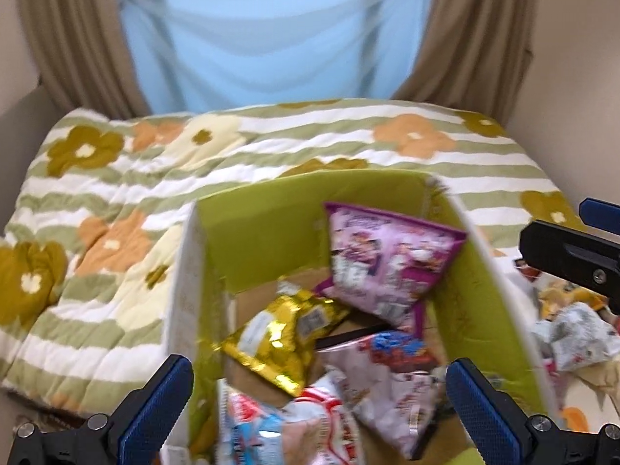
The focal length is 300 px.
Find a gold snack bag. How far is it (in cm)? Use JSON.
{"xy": [276, 343], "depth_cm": 25.9}
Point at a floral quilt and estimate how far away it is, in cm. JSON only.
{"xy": [101, 211], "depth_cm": 65.8}
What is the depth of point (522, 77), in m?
0.900
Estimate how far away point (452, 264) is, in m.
0.276
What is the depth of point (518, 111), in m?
1.018
